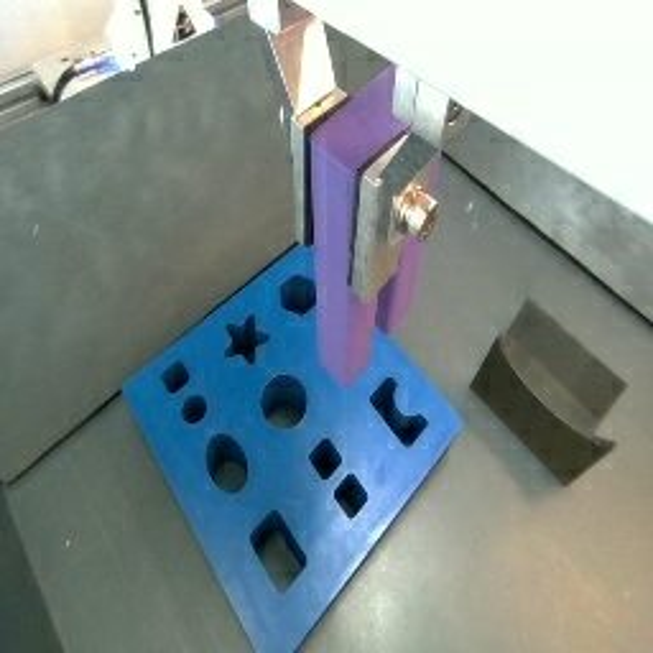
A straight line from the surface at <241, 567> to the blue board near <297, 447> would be 8.6 cm long.
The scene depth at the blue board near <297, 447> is 35.5 cm.
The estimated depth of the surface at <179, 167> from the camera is 42.7 cm.
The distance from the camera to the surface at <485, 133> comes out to 58.9 cm.
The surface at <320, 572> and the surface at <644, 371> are 43.1 cm apart.
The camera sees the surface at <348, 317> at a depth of 16.3 cm.
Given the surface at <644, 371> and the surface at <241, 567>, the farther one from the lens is the surface at <644, 371>.
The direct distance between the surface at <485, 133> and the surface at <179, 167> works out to 43.7 cm.
